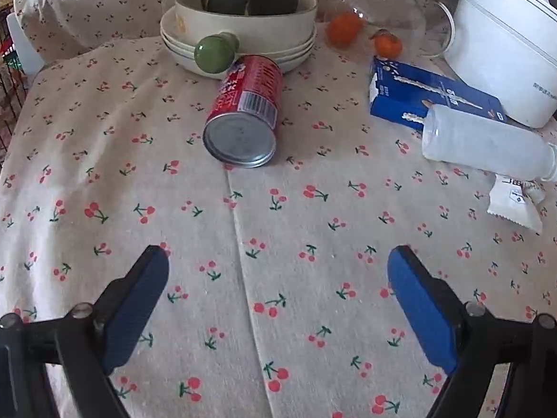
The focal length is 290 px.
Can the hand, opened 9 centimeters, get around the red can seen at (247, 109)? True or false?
True
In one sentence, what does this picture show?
A robot gripper is held over a table with a cherry-patterned cloth, where a can, dishes, a box, a bottle and other items sit toward the far side.
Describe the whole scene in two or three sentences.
A table covered with a pale cloth printed with small red cherries holds a red can lying on its side, with stacked pale dishes and a round green object behind it. To the right are a blue box, a whitish translucent bottle on its side, a small white wrapped packet, a white container and two orange round items near a clear pitcher-like vessel. Two dark gripper fingers with blue pads reach in from the lower left and right.
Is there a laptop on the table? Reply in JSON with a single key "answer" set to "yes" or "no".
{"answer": "no"}
